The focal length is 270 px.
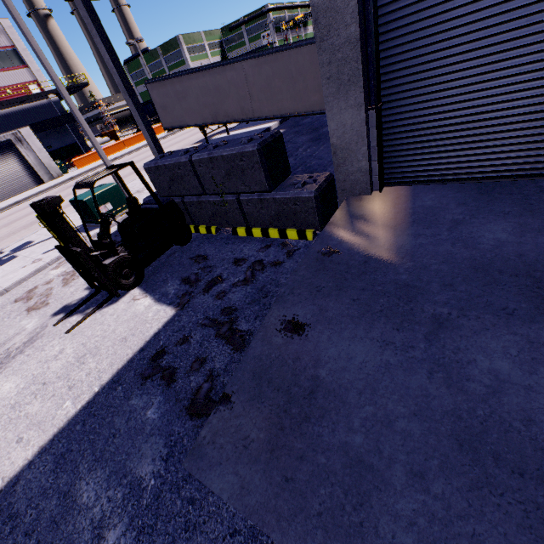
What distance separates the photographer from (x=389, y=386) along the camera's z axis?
8.66 ft

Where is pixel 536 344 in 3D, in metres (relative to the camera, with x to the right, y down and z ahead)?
(2.38, 0.65, 2.45)

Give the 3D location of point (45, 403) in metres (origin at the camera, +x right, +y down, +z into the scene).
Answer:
(-3.37, 1.95, 4.05)

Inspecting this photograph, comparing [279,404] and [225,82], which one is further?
[225,82]

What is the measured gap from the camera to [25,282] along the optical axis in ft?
26.7

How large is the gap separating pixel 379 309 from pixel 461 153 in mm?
3448

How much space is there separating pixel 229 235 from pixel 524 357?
18.6ft

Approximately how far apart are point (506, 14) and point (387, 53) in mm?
1442

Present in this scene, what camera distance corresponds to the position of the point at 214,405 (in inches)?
128

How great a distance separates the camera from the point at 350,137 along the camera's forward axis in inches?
197

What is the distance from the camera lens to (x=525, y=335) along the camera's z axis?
2527 millimetres

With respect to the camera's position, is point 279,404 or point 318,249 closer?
point 279,404

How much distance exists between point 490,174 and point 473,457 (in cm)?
453

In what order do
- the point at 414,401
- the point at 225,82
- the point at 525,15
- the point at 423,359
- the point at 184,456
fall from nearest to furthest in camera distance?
the point at 414,401, the point at 423,359, the point at 184,456, the point at 525,15, the point at 225,82

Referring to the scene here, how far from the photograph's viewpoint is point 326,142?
13.5 m

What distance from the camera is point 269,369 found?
321 centimetres

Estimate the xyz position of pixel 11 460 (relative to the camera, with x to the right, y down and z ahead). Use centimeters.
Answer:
(-330, 238, 344)

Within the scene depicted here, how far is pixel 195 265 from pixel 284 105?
11.3 metres

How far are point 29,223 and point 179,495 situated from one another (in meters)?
18.8

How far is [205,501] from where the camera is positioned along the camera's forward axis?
2.52 meters

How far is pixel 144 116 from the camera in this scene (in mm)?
7770

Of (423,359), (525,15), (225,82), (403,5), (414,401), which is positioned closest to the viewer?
(414,401)

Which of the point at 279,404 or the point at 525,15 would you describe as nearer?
the point at 279,404
